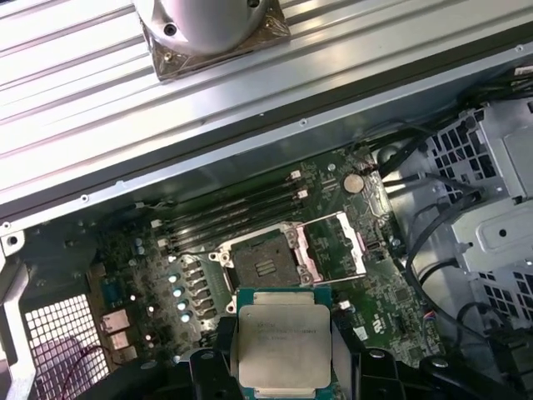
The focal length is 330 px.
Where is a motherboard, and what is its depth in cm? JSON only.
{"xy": [308, 224], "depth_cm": 33.9}
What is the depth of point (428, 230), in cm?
28.1
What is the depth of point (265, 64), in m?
0.38
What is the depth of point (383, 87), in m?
0.20
